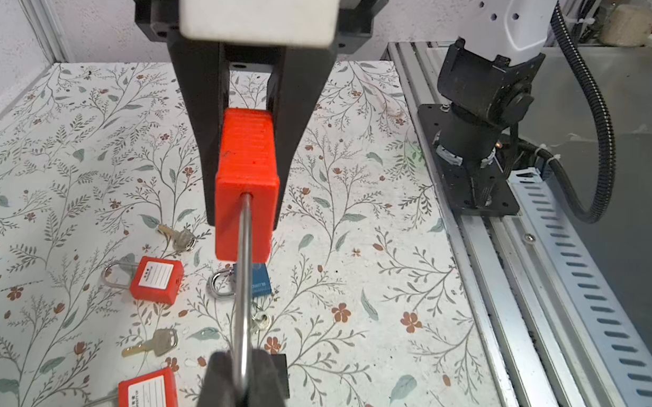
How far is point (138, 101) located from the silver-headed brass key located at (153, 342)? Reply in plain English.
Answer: It's about 418mm.
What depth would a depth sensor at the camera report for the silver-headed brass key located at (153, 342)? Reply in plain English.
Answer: Maybe 325mm.
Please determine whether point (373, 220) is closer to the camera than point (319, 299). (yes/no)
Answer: no
